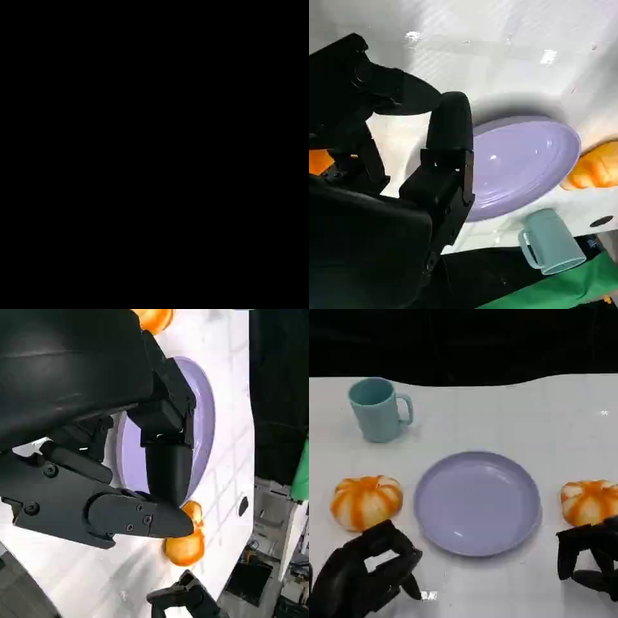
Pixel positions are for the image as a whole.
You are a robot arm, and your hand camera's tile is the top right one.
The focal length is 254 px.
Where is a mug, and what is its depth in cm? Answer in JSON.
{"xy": [549, 241], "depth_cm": 41.2}
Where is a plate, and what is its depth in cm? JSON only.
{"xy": [521, 164], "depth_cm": 31.0}
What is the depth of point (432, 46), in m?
0.173
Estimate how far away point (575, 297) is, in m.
0.909
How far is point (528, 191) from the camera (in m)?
0.343
